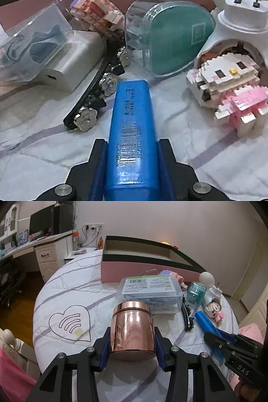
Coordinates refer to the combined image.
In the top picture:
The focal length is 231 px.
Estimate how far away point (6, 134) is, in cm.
14.9
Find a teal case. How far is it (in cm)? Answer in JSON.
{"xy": [168, 35], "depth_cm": 15.1}
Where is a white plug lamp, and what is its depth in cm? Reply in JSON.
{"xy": [239, 9], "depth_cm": 12.2}
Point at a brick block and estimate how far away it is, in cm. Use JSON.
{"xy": [94, 9], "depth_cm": 17.1}
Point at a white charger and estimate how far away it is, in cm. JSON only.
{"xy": [75, 61], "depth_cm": 16.9}
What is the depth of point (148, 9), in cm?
14.8
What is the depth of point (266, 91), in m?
0.119
